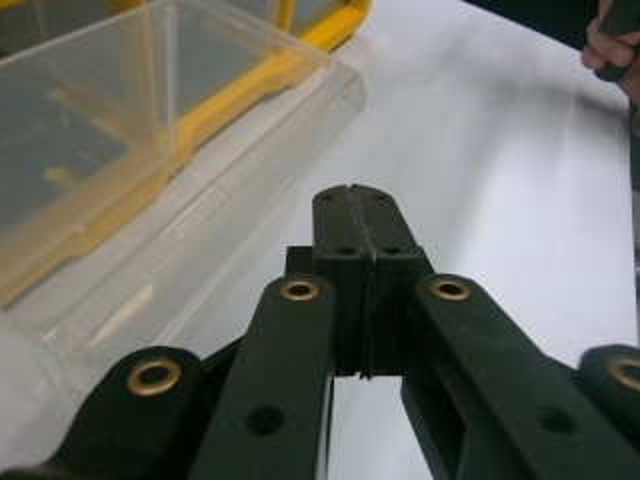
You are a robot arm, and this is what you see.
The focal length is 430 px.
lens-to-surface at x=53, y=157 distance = 159mm
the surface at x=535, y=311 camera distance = 229mm
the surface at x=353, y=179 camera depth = 265mm
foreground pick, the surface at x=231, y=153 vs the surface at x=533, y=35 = the surface at x=231, y=153
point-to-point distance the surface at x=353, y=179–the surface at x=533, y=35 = 361mm
